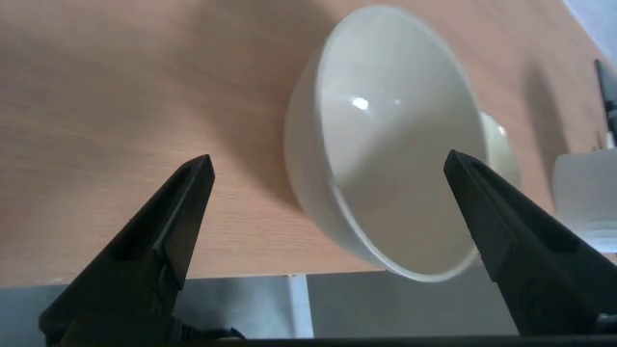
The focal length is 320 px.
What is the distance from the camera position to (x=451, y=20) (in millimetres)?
375

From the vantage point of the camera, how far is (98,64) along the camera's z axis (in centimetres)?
13.2

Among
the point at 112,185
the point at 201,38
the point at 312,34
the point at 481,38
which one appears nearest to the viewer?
the point at 112,185

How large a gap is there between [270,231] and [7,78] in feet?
0.403

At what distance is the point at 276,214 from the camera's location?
0.170 meters

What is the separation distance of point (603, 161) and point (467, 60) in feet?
0.866

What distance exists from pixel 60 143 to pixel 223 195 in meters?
0.068

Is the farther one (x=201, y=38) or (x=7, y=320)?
(x=7, y=320)

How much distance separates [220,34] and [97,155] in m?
0.092

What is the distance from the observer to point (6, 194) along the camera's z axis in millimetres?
106

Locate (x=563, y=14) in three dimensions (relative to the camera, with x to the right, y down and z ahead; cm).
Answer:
(56.7, -35.6, 67.9)

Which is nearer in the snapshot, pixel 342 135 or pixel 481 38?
pixel 342 135

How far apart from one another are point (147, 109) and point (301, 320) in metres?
1.091

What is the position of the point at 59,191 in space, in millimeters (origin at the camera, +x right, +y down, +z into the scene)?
(-92, 6, 115)

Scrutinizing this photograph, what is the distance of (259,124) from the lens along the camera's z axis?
175mm

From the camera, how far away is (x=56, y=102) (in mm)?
120

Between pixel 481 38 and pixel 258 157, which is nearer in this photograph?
pixel 258 157

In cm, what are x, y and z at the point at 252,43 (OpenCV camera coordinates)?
(-3.2, -7.8, 18.4)

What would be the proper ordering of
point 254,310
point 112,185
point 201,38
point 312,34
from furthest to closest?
point 254,310 → point 312,34 → point 201,38 → point 112,185

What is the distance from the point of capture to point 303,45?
0.209m

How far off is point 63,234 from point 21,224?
0.012 meters

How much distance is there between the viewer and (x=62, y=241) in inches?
4.42

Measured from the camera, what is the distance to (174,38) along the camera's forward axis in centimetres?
15.5
